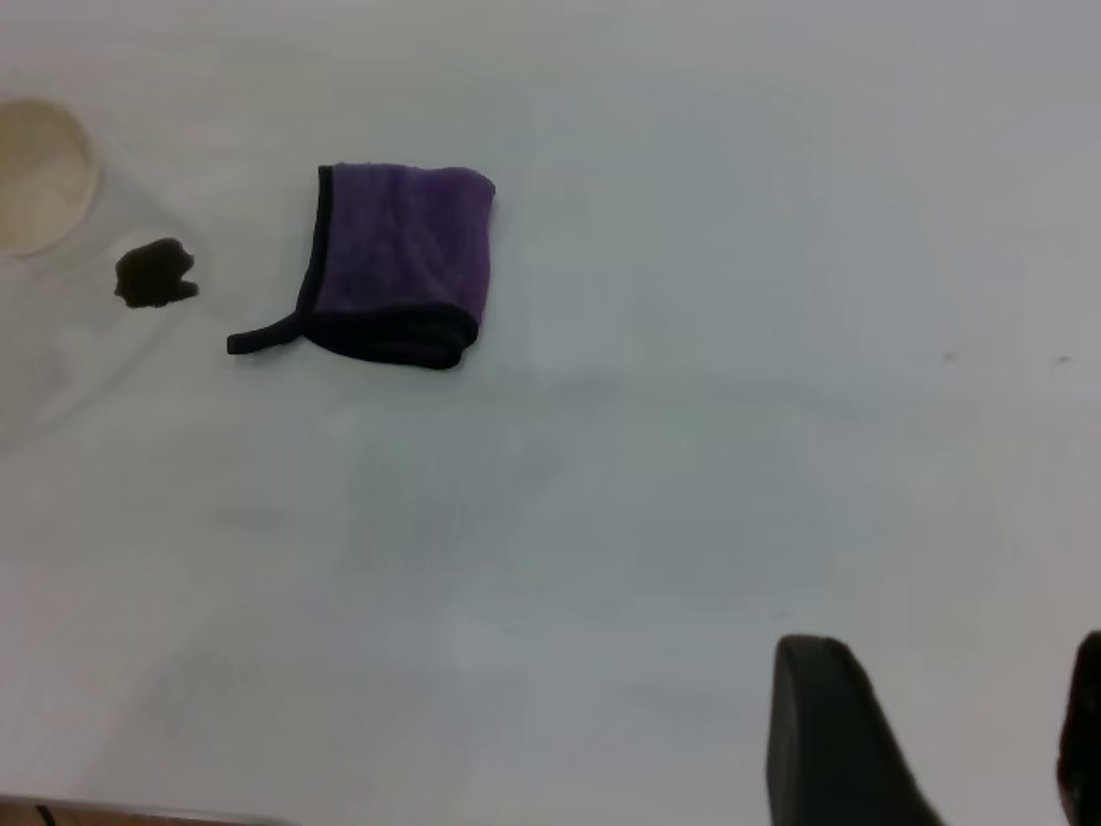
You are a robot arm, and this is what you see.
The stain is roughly 4 cm across.
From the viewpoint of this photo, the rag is 56 cm away.
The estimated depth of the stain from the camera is 59 cm.
